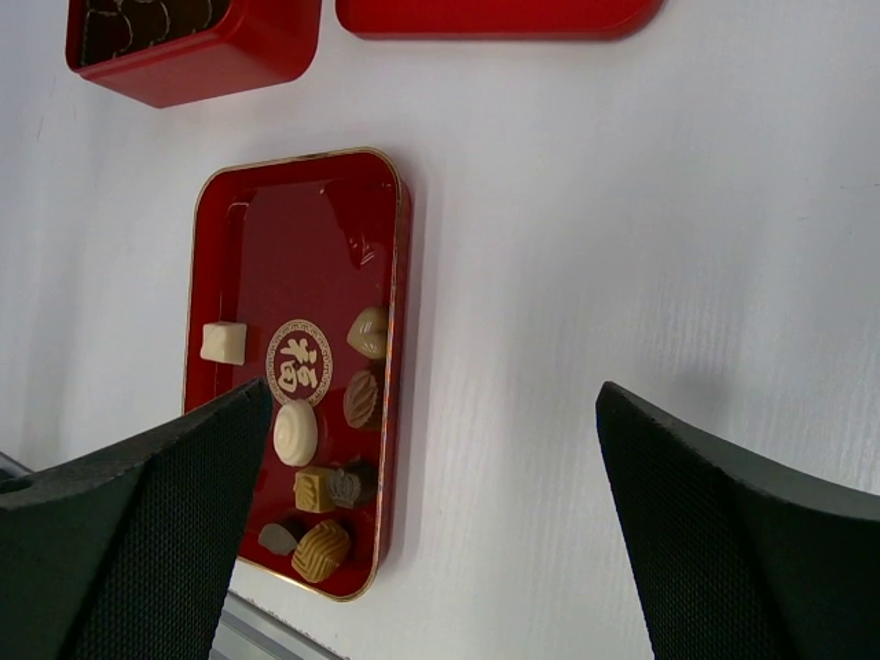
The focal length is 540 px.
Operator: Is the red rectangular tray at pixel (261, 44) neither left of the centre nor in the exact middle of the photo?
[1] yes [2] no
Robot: 2
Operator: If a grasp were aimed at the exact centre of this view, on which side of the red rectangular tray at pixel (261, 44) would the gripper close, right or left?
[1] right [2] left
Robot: 1
